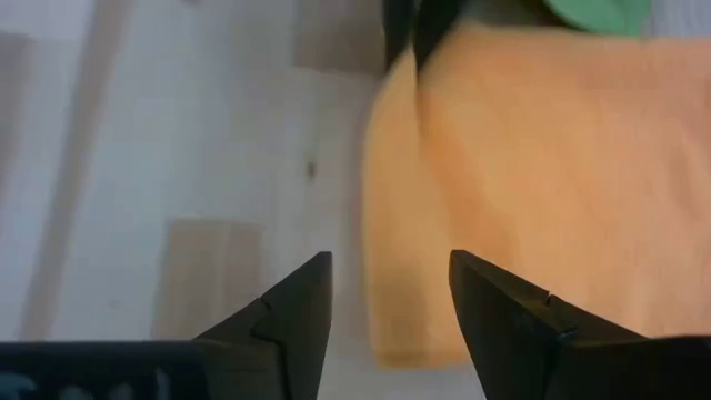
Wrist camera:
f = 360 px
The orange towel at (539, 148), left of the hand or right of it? Right for the orange towel at (539, 148).
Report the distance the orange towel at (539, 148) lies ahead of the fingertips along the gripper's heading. It's 82 millimetres.
